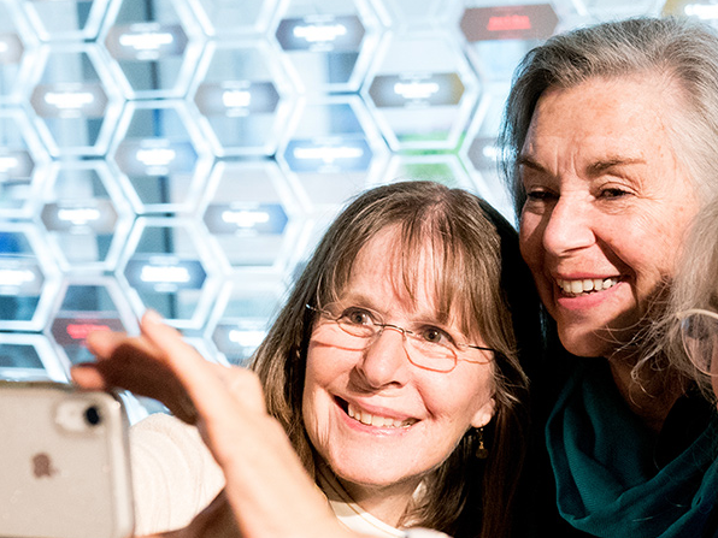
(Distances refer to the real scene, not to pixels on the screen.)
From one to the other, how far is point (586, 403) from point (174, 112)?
180 centimetres

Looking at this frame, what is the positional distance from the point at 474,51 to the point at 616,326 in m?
1.38

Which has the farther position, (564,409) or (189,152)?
(189,152)

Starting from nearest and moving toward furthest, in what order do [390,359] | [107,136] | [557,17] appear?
1. [390,359]
2. [557,17]
3. [107,136]

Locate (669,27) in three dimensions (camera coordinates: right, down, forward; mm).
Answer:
(360, -283, 1524)

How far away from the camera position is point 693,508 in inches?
53.7

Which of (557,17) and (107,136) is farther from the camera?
(107,136)

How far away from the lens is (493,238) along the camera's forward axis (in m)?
1.46

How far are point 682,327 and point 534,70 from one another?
0.56 meters

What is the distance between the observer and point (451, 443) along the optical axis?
1.42m

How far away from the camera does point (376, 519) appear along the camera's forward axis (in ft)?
4.66

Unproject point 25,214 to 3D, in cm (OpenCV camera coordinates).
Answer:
(-77, -12, 327)

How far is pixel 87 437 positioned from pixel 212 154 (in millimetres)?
2367

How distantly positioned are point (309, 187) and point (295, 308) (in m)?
1.48

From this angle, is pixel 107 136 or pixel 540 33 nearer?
pixel 540 33

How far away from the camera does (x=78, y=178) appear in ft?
10.5

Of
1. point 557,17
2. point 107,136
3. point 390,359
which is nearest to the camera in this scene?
point 390,359

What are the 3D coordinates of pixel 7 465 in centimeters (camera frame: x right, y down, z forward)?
(-18, 11, 73)

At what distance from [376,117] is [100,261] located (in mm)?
794

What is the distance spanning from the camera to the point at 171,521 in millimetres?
1195

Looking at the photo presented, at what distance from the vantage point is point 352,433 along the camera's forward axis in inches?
54.2

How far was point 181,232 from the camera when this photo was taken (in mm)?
3105

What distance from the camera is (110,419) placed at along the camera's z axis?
0.70 metres
